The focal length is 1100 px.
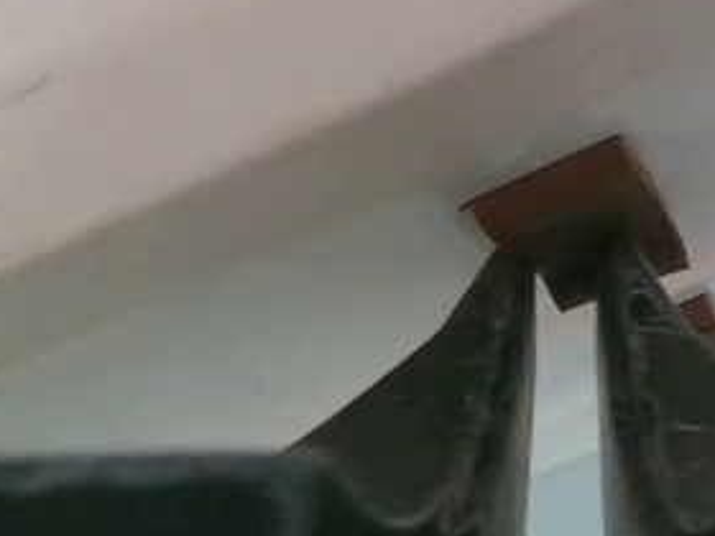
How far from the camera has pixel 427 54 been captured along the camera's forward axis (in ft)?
0.310

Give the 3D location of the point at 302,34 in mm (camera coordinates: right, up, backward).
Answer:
(-5, 21, -100)

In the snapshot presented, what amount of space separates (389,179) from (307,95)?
1.4cm

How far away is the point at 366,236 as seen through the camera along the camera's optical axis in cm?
11.8

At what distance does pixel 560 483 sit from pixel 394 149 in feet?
0.802

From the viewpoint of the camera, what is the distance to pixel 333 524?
1.51 inches

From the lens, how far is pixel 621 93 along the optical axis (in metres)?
0.105

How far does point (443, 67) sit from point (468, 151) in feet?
0.049

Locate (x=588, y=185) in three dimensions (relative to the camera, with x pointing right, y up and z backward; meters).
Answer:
(0.025, 0.009, -0.118)

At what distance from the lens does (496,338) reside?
0.356 feet

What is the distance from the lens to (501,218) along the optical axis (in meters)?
0.120

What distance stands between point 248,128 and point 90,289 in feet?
0.082

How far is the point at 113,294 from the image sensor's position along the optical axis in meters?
0.115

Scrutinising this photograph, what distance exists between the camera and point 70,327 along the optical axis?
0.120 metres

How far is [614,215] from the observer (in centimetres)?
12.4

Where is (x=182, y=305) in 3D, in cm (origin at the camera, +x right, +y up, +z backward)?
(-1.8, -0.4, -12.2)
